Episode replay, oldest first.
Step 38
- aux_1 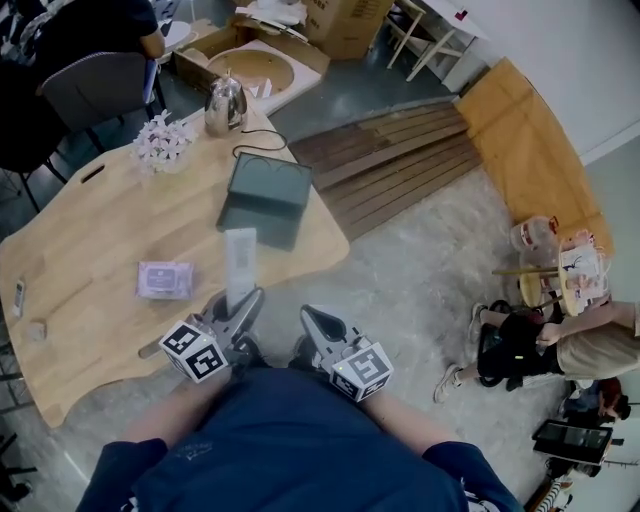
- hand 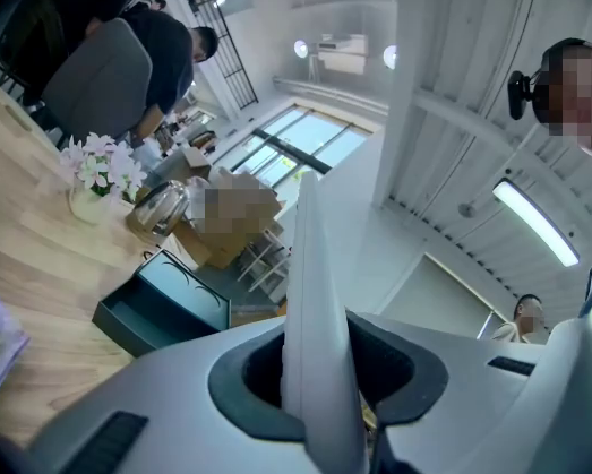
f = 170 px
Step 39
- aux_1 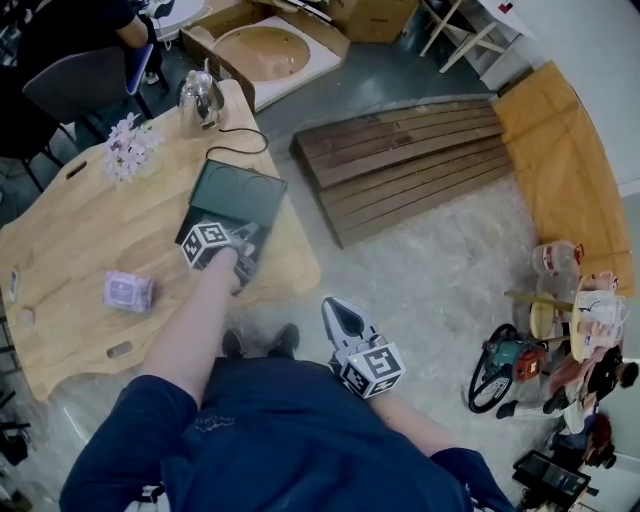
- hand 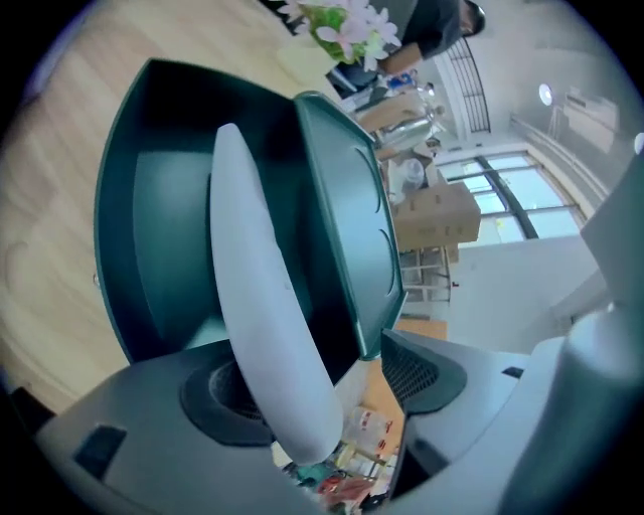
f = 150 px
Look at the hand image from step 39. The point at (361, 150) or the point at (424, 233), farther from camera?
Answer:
the point at (424, 233)
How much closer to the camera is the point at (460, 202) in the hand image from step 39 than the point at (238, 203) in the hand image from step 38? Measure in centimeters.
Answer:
74 centimetres
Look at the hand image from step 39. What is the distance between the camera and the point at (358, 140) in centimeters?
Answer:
around 17 centimetres
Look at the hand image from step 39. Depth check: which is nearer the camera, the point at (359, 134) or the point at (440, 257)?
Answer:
the point at (359, 134)
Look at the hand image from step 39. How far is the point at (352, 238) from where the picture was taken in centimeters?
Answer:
around 13 centimetres
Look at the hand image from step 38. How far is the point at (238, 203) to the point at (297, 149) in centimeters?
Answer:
around 321 centimetres
